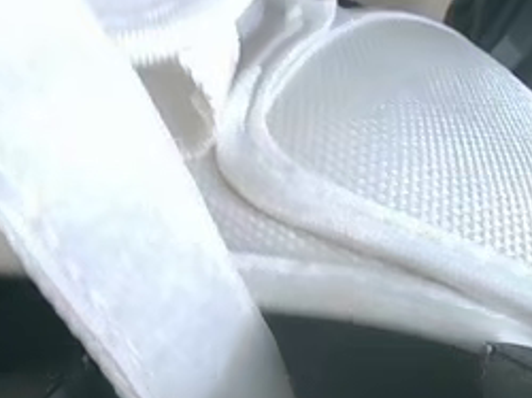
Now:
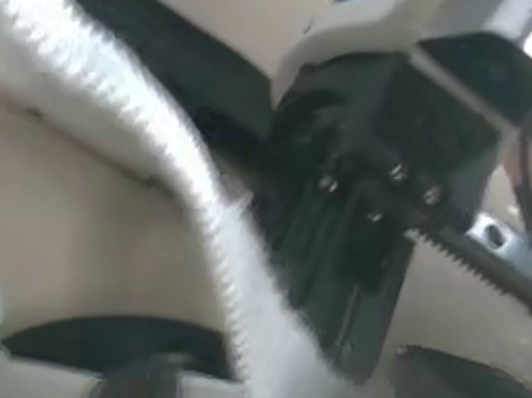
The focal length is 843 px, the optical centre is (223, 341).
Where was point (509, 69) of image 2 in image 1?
out of view
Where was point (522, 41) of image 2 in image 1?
out of view
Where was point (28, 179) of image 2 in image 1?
out of view
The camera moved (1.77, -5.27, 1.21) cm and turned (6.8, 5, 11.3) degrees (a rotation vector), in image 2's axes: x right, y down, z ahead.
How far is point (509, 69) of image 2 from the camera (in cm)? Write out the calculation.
Same point in image 1: out of view, so can't triangulate
Depth ≈ 17.2 cm
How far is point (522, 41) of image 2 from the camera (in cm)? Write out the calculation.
Same point in image 1: out of view, so can't triangulate
Depth ≈ 15.3 cm
